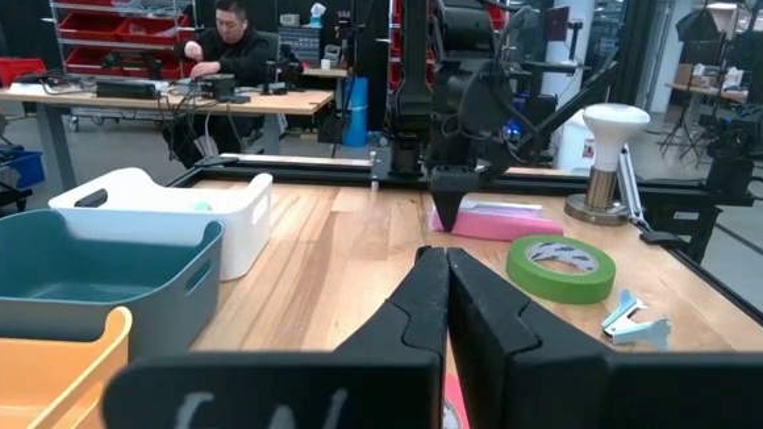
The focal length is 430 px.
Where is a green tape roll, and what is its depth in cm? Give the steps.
Position in the image: (582, 288)
Edges: (507, 256), (612, 282)
Size in pixels = sqrt((612 - 507)^2 + (282 - 256)^2) = 108 px
Real size: about 11.2 cm
Depth = focal length * real size / size in pixels = 430 * 11.2 / 108 = 44.6 cm
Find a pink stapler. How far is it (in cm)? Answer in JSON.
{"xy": [491, 220], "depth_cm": 57.4}
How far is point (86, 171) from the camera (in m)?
2.804
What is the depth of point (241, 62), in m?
2.333
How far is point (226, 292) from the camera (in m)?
0.425
